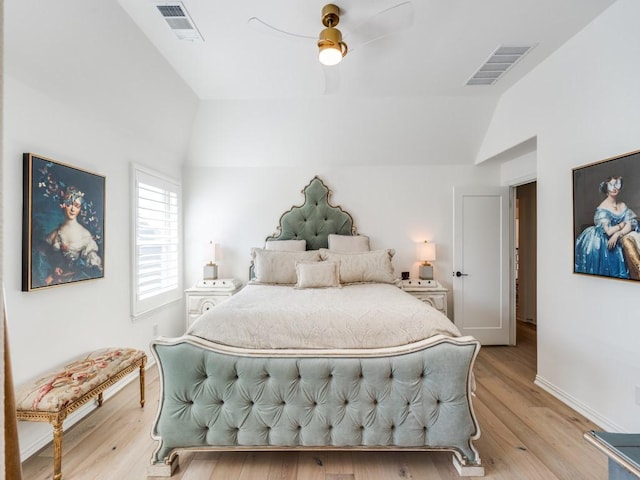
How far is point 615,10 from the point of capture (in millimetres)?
2102

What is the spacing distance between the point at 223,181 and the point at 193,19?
6.90ft

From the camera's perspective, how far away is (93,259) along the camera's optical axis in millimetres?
2461

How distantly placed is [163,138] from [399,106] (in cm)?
270

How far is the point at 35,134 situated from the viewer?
78.6 inches

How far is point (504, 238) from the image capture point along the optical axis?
3859 millimetres

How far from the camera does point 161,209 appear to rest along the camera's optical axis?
11.7 ft

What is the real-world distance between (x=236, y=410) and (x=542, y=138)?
3.35 metres

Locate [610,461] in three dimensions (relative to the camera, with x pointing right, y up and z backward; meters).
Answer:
(1.03, -0.78, -1.08)

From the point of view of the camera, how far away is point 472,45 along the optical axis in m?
2.52

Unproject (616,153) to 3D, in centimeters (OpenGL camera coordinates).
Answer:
(208, 61, -213)

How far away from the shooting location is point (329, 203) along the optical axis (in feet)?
13.5

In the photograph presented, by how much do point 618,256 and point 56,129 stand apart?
3.99 m

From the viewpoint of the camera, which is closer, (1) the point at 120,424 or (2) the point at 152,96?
(1) the point at 120,424

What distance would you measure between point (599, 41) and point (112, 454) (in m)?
4.41

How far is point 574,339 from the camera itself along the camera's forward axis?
2.49 meters

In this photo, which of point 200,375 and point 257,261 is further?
point 257,261

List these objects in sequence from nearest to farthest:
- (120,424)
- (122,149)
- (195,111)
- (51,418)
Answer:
(51,418), (120,424), (122,149), (195,111)

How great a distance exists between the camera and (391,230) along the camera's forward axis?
4121 mm

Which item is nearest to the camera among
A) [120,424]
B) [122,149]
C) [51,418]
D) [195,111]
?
[51,418]

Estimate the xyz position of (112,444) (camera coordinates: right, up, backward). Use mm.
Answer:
(-1399, -1379, -2051)

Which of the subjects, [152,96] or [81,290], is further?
[152,96]

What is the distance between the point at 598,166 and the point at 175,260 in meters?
4.30
